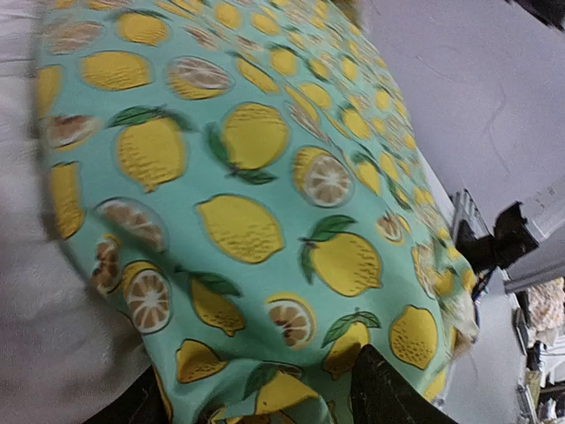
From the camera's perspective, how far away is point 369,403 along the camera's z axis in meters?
0.076

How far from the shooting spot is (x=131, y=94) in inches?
3.07

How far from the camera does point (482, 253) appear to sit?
0.440 meters

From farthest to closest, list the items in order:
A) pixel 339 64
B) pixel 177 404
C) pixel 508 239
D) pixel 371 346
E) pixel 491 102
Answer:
pixel 491 102
pixel 508 239
pixel 339 64
pixel 371 346
pixel 177 404

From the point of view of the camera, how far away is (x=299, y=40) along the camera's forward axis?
213 mm

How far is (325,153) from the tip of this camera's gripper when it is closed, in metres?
0.072

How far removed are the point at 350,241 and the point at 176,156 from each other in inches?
2.26

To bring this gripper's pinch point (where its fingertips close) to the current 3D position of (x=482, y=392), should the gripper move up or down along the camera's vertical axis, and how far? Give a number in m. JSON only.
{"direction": "down", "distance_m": 0.286}

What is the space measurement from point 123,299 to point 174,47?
0.084 m

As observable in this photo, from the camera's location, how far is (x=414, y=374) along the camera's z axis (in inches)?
3.43

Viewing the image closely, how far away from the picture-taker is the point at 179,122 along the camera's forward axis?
0.082 meters

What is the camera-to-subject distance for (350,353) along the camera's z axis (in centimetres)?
8.4

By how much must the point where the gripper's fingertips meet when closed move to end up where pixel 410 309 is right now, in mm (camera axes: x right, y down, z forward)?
(48, -17, 1)

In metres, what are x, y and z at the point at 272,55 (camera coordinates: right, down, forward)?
(-0.002, -0.095, 0.173)

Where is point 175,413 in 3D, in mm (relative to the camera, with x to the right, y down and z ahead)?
(-25, 52, 61)

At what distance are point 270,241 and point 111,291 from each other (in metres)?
0.047

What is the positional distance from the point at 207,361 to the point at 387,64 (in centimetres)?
64.8

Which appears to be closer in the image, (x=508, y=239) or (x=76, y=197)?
(x=76, y=197)

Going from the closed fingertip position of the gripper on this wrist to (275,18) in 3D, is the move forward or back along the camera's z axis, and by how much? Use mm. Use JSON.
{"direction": "forward", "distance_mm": 113}

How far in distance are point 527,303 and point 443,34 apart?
4.046 ft

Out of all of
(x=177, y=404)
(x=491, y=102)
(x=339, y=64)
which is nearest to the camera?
(x=177, y=404)

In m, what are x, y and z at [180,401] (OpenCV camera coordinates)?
(-0.024, 0.048, 0.062)

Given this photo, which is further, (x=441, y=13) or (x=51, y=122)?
(x=441, y=13)

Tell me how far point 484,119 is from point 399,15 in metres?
0.273

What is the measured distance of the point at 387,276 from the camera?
94 millimetres

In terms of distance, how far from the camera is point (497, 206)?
1.853 feet

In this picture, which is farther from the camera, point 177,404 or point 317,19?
point 317,19
